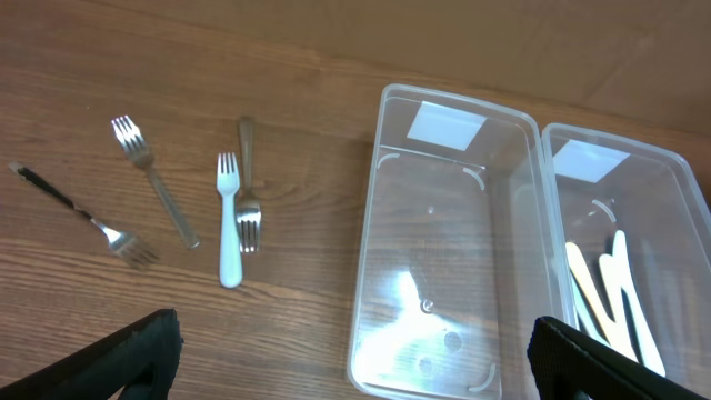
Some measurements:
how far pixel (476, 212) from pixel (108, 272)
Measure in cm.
41cm
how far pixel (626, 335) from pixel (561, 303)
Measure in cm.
16cm
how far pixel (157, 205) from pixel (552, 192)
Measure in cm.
42cm
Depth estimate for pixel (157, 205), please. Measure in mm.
394mm
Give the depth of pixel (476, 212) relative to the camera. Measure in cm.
46cm
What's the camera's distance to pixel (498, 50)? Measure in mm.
531mm
